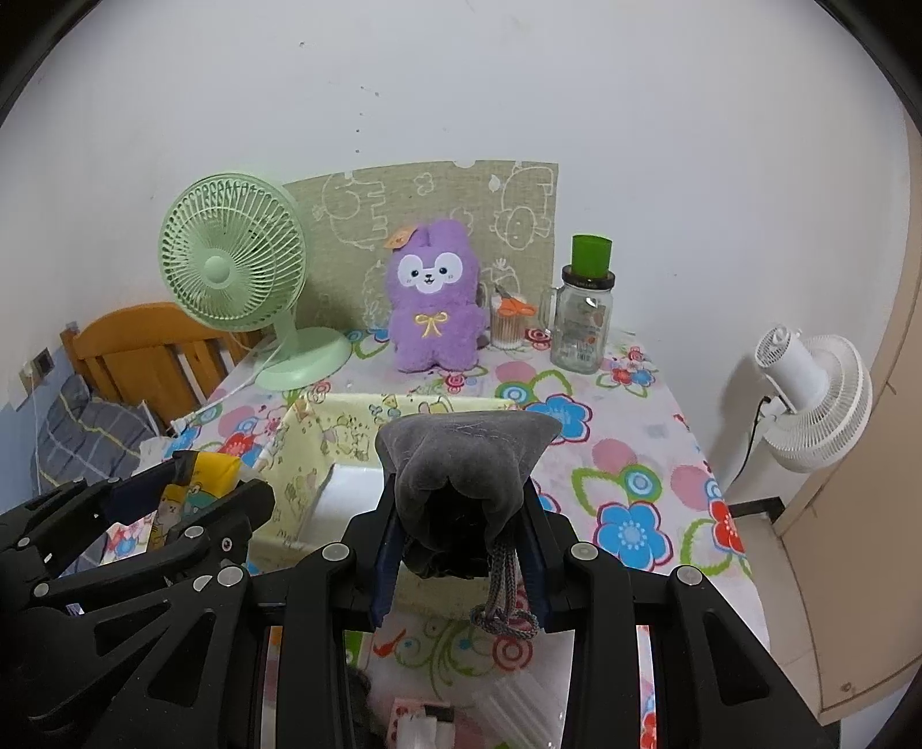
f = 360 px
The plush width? Approx. 12.0 cm.
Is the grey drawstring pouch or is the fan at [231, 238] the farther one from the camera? The fan.
